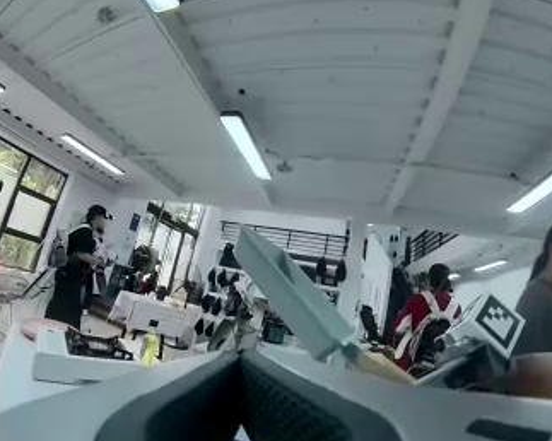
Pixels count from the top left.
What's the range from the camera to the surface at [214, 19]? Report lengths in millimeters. 1655 millimeters
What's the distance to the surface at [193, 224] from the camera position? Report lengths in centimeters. 572.1 centimeters
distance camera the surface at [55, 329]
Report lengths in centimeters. 69.7 centimeters
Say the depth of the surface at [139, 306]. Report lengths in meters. 2.715 meters
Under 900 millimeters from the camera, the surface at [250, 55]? no
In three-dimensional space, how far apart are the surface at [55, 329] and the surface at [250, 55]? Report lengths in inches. 90.2 inches
